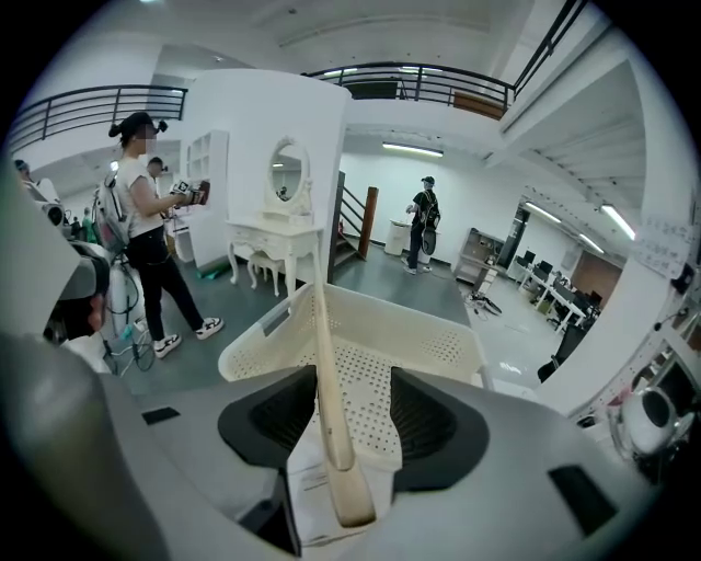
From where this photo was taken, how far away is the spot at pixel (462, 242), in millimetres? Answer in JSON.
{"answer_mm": 3279}
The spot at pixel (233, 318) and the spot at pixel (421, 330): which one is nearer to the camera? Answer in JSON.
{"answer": "spot at pixel (421, 330)"}
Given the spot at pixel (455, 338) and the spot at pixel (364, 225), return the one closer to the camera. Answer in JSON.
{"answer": "spot at pixel (455, 338)"}
